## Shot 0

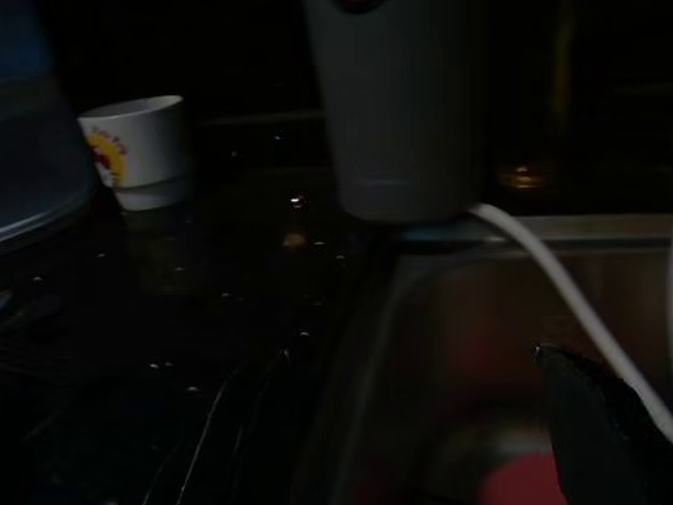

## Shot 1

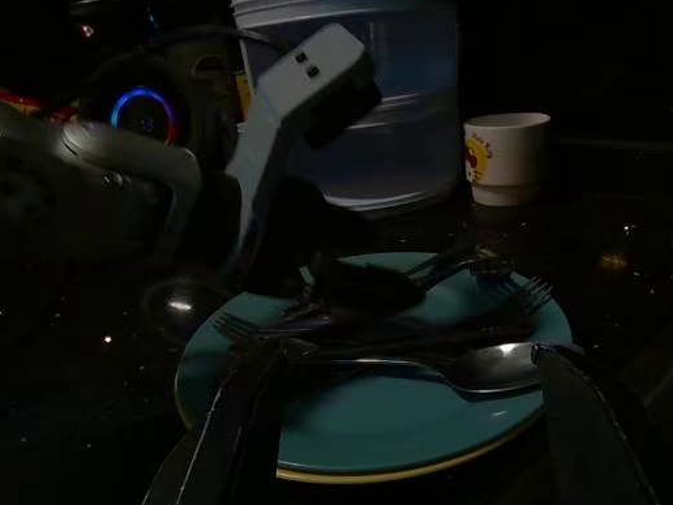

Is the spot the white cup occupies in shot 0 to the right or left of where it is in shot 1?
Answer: left
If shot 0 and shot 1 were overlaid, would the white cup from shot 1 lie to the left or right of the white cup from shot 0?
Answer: right
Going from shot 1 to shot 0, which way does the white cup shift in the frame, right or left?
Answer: left
